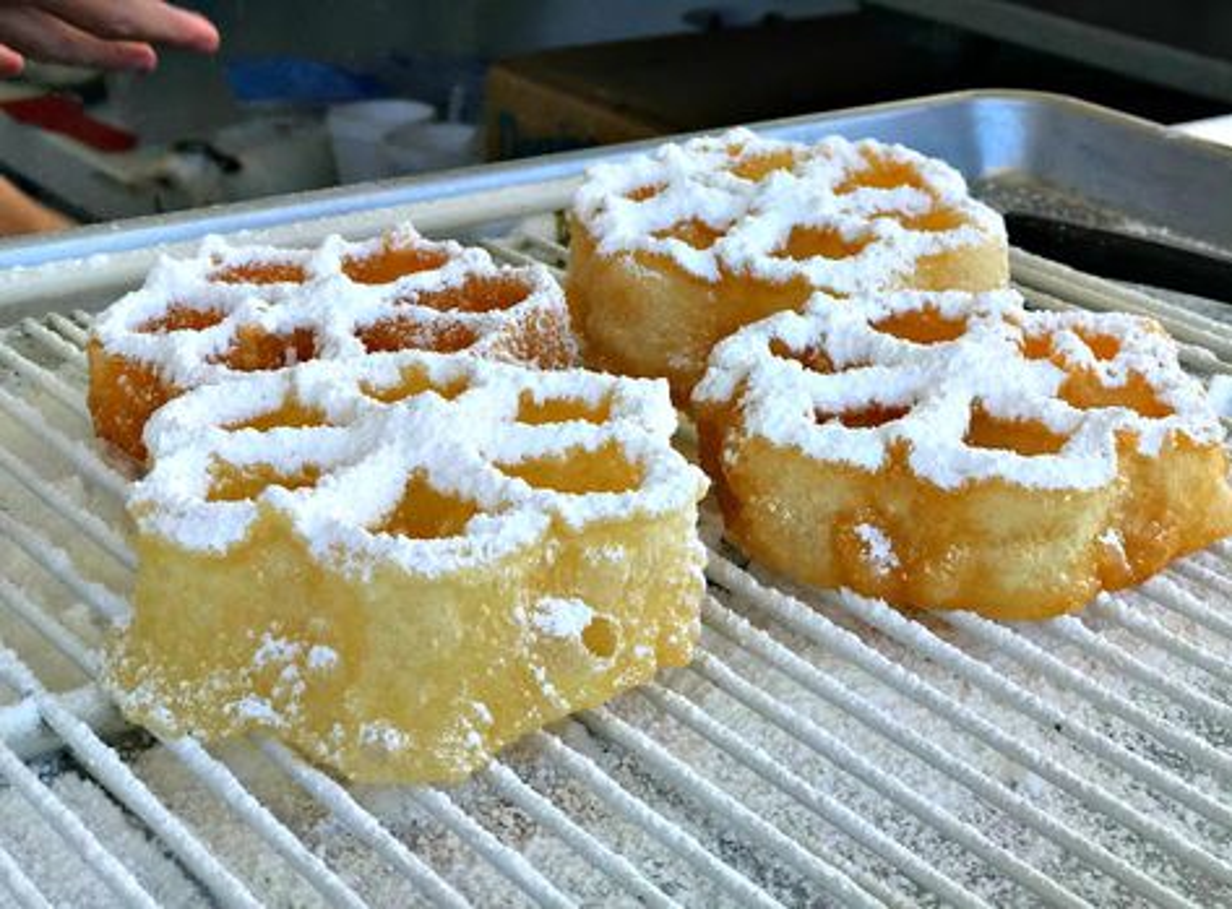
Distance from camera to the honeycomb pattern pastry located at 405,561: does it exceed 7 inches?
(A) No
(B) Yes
B
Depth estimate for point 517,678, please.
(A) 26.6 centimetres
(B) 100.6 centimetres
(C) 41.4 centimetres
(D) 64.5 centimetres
C
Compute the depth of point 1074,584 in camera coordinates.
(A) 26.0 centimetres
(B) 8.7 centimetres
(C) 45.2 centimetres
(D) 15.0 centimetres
C
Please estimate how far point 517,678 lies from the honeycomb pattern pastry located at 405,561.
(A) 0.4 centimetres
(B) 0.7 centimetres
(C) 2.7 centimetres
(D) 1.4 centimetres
C
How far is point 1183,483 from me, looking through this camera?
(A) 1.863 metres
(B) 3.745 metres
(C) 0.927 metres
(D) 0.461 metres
D
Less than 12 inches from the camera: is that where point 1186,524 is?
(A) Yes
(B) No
B
